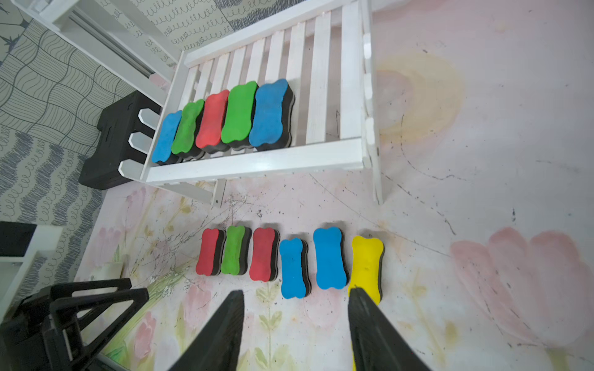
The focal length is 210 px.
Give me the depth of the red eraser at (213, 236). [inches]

14.0 inches.

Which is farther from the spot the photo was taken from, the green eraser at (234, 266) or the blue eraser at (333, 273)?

The green eraser lies farther out.

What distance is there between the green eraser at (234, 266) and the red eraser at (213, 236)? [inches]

2.6 inches

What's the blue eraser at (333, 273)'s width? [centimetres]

I'd estimate 3.5 centimetres.

